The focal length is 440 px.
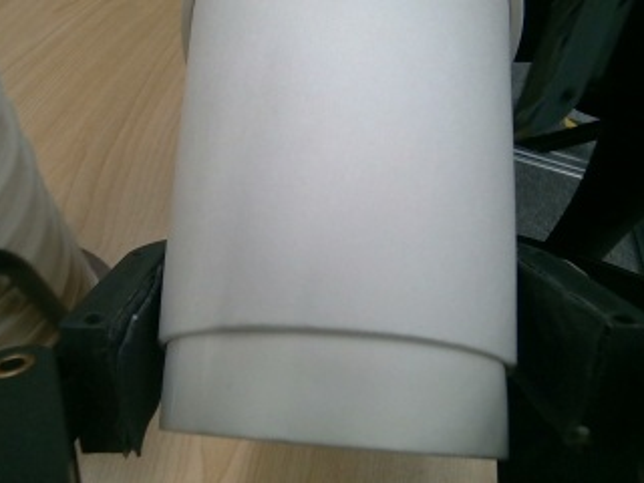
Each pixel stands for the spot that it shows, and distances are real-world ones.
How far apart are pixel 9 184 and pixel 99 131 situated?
19.5 cm

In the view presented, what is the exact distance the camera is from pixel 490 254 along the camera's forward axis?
0.07 m

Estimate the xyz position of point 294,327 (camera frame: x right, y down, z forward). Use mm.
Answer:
(-4, 11, 58)

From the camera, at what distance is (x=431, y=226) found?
0.204ft

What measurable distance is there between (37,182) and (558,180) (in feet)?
4.61

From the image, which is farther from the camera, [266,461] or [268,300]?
[266,461]

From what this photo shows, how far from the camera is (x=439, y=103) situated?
65 mm

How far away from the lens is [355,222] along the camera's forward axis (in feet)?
0.20

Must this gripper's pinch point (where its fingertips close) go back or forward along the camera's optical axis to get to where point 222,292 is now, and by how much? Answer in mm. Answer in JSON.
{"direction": "back", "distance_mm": 52}

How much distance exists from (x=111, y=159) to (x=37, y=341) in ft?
0.55

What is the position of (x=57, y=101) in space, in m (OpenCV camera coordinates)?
(-0.181, -0.096, 0.283)

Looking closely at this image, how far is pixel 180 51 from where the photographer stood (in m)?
0.34

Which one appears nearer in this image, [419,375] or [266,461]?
[419,375]

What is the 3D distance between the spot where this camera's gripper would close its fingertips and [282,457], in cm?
12.3

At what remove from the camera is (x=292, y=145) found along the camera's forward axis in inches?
2.41

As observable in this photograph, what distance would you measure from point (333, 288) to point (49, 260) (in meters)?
0.11

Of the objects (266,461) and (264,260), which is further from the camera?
(266,461)

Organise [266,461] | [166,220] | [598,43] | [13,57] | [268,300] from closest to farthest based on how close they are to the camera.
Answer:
[268,300] < [598,43] < [266,461] < [166,220] < [13,57]

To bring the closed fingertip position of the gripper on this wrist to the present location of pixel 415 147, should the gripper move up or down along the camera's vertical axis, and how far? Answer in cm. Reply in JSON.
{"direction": "up", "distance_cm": 2.1}

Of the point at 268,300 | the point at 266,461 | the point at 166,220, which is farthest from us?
the point at 166,220

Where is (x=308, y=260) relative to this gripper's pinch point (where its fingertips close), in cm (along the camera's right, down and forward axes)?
(-0.2, -0.5, -5.5)

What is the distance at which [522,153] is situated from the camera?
1.33 metres

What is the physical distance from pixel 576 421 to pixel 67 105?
12.76 inches

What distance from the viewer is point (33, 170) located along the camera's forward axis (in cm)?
11.8

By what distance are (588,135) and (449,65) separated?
1.39 m

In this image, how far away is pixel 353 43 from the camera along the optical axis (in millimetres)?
62

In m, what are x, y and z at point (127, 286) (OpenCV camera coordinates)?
(-0.034, 0.008, 0.075)
